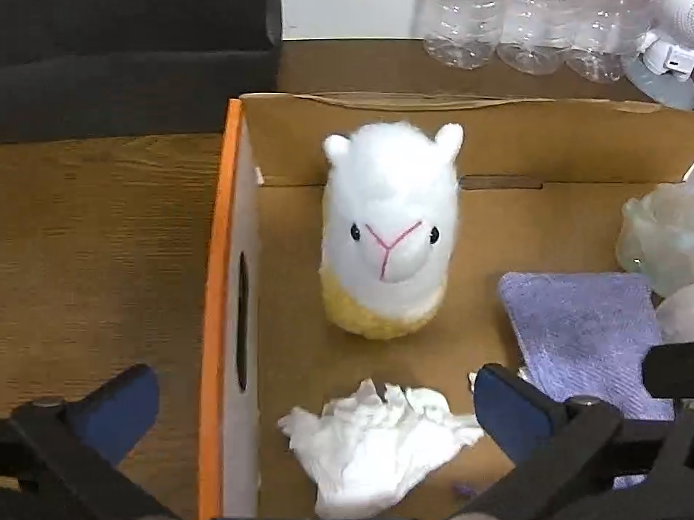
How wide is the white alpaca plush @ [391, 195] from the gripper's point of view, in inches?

Close to 1.9 inches.

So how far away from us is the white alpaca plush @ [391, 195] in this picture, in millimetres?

Depth: 179 millimetres.

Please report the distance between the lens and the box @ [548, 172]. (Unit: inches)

The box @ [548, 172] sits about 12.6 inches away.

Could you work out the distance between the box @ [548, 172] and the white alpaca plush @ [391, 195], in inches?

Straight line: 7.4 inches.

